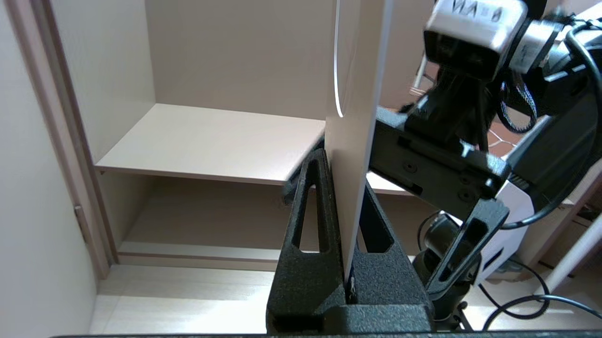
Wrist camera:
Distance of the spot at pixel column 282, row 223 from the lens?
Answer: 1.22m
